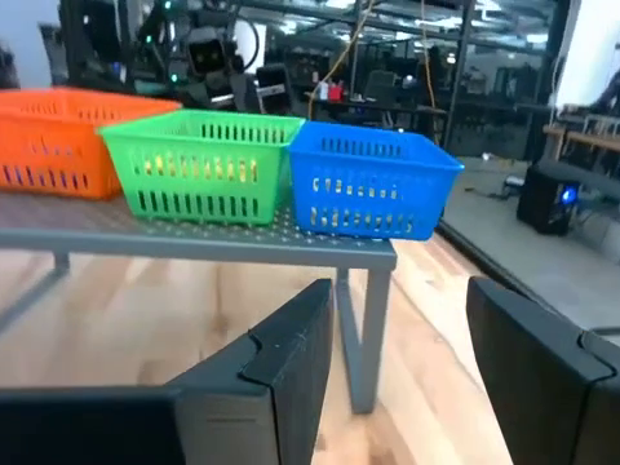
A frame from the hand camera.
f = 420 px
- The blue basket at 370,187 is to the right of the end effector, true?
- no
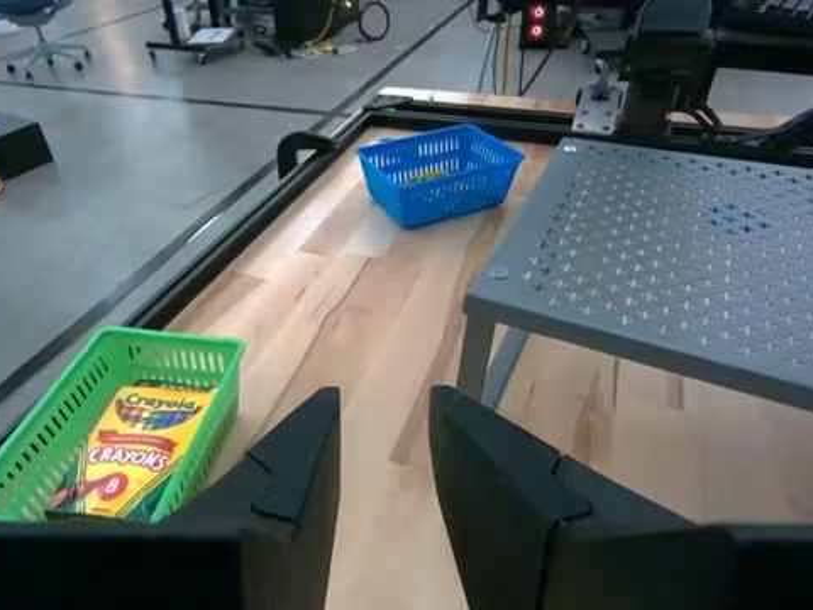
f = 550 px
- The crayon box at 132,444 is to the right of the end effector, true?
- no
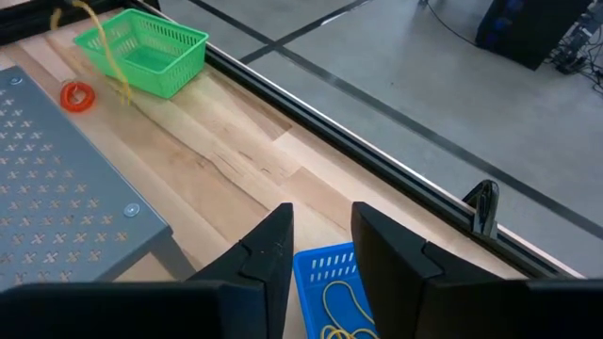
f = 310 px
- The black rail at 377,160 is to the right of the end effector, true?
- yes
